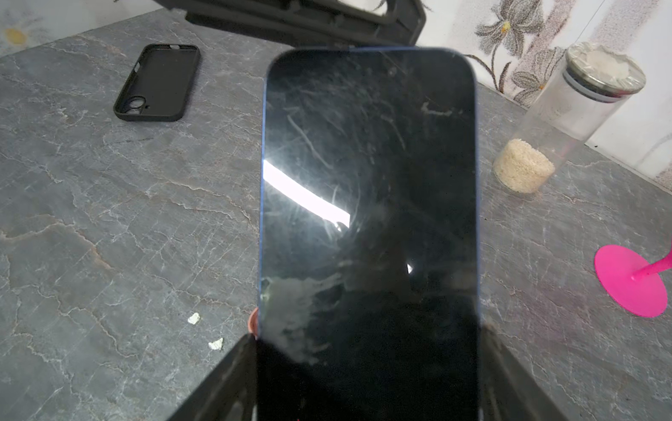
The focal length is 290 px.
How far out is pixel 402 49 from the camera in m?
0.085

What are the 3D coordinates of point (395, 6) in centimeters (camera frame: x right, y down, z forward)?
(2.1, -6.6, 9.3)

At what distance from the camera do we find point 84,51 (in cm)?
44.0

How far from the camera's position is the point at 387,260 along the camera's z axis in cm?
8.6

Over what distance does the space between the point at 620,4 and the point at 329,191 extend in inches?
19.40

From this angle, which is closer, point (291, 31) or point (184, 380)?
point (291, 31)

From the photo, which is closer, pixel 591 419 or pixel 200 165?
pixel 591 419

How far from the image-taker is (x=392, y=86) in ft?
0.281

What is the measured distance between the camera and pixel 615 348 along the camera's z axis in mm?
259

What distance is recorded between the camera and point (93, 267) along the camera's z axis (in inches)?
11.41

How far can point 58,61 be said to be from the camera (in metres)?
0.428

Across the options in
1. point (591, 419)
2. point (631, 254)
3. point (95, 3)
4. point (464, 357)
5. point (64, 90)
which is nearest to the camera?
point (464, 357)

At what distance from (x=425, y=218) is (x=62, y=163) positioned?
16.41 inches

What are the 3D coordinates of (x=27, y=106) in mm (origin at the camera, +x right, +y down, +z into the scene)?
(-371, -120, 383)

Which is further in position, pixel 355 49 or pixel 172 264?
pixel 172 264

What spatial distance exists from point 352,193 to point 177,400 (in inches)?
9.44

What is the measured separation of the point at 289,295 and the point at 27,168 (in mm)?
404

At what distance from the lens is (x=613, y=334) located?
26.5 cm

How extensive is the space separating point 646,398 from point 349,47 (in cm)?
37.1

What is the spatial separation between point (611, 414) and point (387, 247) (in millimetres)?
305

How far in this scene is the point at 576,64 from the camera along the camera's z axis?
0.742ft

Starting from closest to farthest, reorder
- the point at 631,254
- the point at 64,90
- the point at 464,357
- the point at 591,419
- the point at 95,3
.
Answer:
1. the point at 464,357
2. the point at 591,419
3. the point at 631,254
4. the point at 64,90
5. the point at 95,3

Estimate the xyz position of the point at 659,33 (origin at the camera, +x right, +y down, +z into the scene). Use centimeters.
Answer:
(40.4, -20.7, 30.3)
